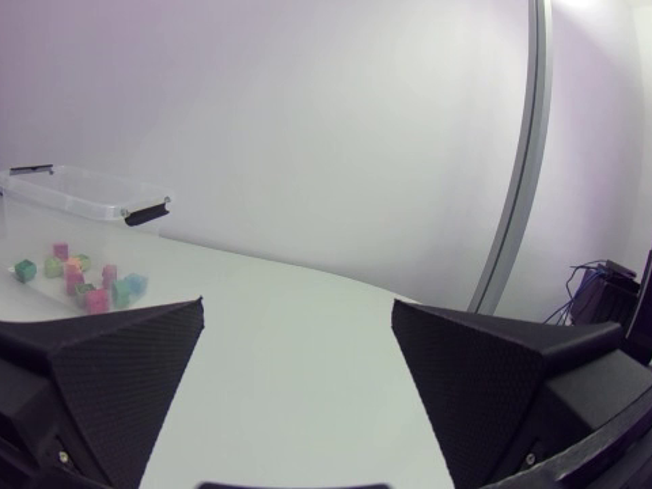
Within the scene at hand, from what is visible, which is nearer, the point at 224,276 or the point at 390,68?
the point at 224,276

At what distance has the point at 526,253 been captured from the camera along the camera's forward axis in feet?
3.020

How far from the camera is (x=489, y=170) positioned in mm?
837

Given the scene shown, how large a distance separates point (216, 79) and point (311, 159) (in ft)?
1.041

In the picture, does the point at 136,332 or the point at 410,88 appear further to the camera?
the point at 410,88

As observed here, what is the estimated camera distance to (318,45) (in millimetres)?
660

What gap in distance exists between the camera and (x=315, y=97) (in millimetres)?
703

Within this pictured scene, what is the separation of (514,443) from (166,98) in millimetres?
840

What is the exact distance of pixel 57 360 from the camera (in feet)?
0.112

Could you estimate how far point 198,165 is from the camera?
0.705 m

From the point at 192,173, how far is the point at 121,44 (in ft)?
1.430

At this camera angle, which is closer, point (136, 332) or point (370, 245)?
point (136, 332)

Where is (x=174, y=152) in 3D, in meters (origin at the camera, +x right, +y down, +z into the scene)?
(-0.378, -0.229, 0.685)

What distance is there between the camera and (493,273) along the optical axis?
66.0 centimetres

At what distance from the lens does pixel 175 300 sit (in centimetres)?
46.6

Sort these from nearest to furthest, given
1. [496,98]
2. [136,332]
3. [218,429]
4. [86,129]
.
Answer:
[136,332] < [218,429] < [86,129] < [496,98]

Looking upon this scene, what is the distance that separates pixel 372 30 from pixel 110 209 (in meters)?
0.747

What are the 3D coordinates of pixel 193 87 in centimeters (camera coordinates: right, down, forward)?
(-32.3, -38.8, 64.3)

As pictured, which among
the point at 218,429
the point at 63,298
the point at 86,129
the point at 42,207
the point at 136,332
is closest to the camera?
the point at 136,332

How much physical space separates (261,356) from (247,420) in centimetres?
12.3

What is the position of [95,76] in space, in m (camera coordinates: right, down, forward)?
(-0.618, -0.453, 0.572)

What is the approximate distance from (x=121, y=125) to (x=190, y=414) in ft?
2.386

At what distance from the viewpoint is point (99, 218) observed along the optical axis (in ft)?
0.894
